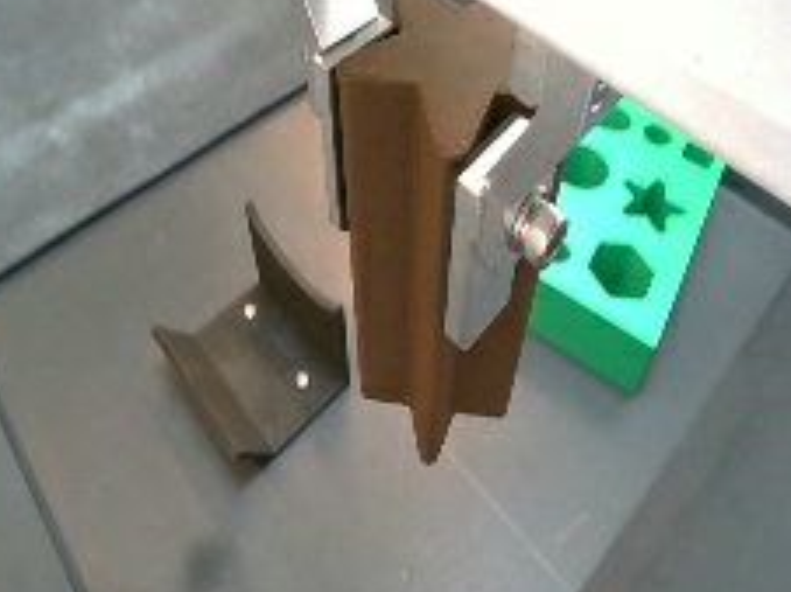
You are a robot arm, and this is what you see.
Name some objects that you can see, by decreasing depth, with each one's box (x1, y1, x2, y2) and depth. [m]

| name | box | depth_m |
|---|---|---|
| green block with holes | [532, 98, 724, 392] | 0.499 |
| black curved bracket | [154, 203, 350, 459] | 0.456 |

